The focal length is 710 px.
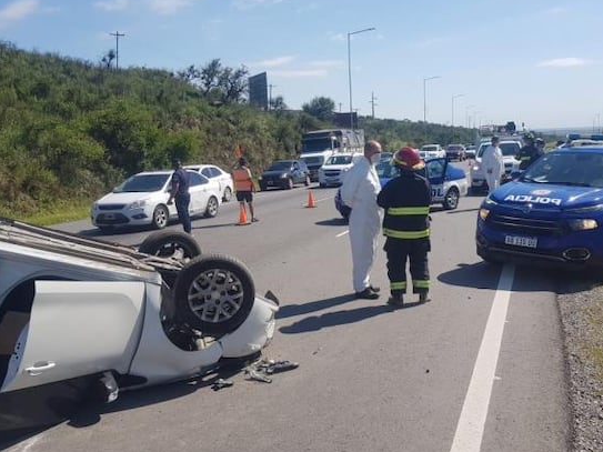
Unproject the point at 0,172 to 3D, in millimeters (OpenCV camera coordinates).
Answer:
(-9651, -1712, 23294)

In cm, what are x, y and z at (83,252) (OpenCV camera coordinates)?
(-163, 20, 542)

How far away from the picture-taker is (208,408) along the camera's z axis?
196 inches

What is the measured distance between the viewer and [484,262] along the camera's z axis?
34.3 ft

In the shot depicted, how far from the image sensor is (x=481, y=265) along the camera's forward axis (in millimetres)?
10247

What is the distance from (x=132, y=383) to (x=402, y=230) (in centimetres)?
380

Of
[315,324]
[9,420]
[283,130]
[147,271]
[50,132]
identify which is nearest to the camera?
[9,420]

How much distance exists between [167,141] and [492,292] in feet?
86.3

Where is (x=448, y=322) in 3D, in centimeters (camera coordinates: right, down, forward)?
(148, 98, 711)

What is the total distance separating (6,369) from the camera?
17.0ft

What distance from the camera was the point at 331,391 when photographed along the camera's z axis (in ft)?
17.2

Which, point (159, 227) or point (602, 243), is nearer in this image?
point (602, 243)

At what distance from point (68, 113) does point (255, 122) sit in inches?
774

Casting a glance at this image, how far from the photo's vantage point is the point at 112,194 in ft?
58.9

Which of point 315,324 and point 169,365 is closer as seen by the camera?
point 169,365

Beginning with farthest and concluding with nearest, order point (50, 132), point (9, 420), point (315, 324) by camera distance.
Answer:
point (50, 132) → point (315, 324) → point (9, 420)

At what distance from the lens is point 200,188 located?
19.4 m

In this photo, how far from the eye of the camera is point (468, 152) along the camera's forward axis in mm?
62719

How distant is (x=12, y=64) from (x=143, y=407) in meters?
41.7

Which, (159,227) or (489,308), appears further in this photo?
(159,227)

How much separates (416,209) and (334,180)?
25010 millimetres

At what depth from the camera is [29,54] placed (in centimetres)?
4835

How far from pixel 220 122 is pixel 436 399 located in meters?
43.9
